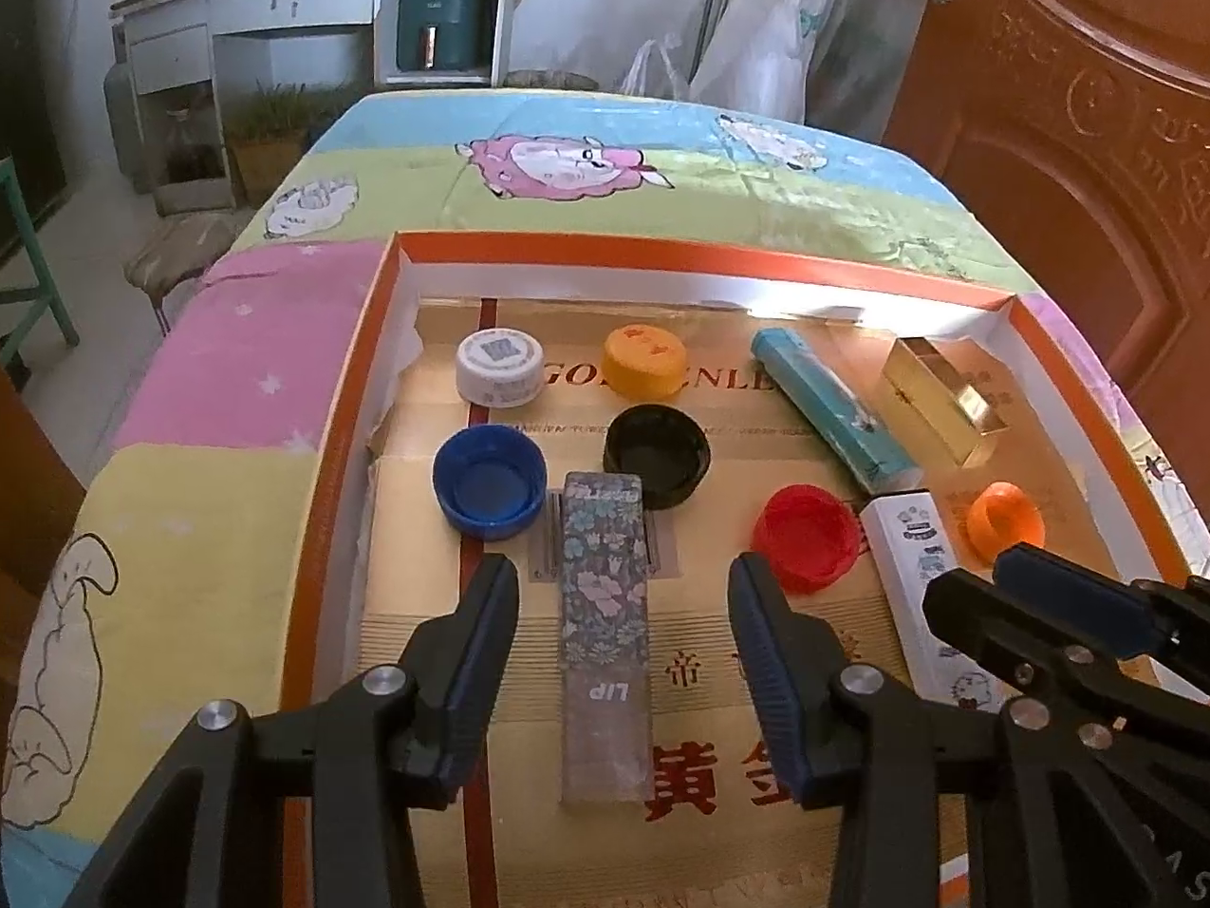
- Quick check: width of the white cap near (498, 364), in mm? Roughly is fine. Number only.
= 29
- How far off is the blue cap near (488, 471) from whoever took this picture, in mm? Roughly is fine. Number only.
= 153
